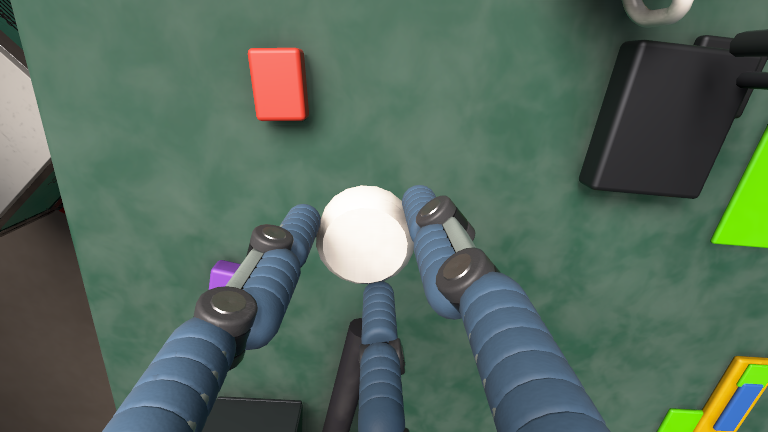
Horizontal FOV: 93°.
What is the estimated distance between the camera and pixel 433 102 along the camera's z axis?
1.021ft

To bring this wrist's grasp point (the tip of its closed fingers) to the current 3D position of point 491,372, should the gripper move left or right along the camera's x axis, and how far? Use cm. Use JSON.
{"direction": "right", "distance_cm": 2.7}

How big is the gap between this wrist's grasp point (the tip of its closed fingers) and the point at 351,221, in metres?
0.015

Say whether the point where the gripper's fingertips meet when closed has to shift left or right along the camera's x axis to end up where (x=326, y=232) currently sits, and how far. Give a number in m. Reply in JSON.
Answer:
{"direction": "left", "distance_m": 0.019}

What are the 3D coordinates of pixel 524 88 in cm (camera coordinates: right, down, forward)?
(11.9, -10.8, 30.8)

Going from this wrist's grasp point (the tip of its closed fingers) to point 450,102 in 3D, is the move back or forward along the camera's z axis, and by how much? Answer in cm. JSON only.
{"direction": "forward", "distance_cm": 14.5}

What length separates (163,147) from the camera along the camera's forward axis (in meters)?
0.321

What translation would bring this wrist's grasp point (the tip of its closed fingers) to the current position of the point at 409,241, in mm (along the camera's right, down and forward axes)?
(20, -4, 7)

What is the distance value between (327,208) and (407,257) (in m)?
0.045

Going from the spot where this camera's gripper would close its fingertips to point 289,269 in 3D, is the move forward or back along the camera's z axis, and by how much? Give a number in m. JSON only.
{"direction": "back", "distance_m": 0.046}

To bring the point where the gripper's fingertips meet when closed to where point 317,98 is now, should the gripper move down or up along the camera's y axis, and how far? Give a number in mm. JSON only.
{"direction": "up", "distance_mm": 115}

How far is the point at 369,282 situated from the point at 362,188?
4.6cm

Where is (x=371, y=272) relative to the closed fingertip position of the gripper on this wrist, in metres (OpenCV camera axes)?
(0.002, 0.011, 0.011)

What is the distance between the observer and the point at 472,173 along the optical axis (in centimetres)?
33.6

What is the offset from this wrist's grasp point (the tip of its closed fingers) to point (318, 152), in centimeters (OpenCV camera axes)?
(-5.1, -7.3, 15.9)

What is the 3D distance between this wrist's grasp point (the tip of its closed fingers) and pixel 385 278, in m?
0.021

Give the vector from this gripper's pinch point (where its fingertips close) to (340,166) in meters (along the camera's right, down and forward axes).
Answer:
(-0.032, -0.061, 0.165)

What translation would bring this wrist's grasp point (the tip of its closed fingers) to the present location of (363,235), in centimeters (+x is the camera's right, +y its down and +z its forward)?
(-0.2, -0.7, 0.3)

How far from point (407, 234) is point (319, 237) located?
0.042 m

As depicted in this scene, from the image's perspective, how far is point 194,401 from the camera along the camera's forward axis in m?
0.071
